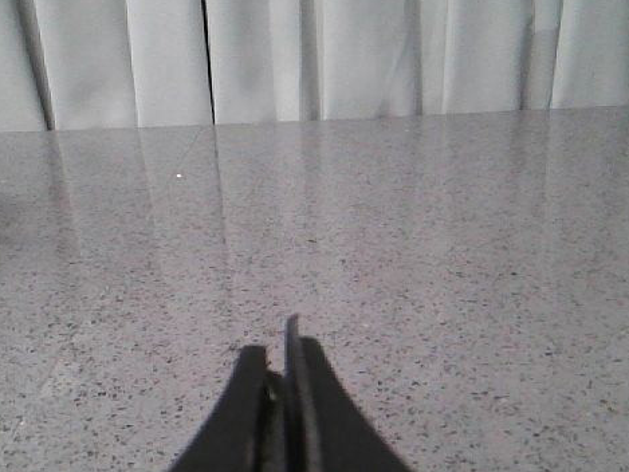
Depth reading at the point at <362, 349>? [cm]
Maybe 31.7 cm.
distance from camera to the point at <523, 393>? [cm]
The depth is 28.5 cm.
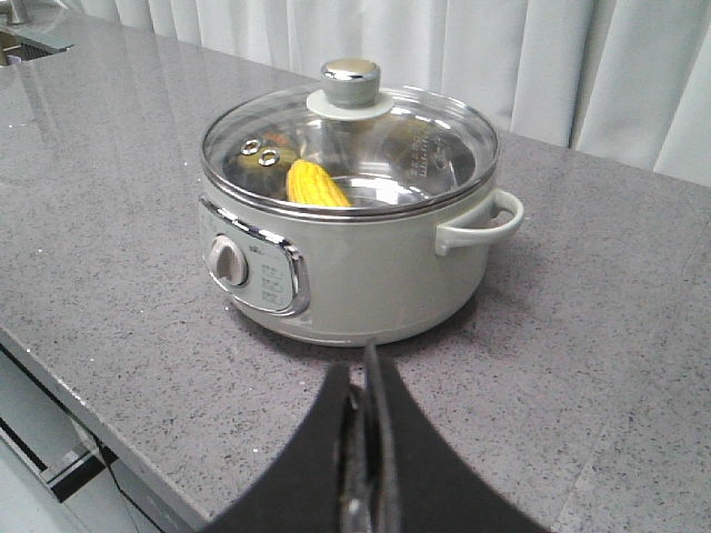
Depth reading at the point at <292, 506>? [cm]
Maybe 6.6 cm.
distance from camera to the point at <673, 33>? [cm]
The depth is 60.9 cm.
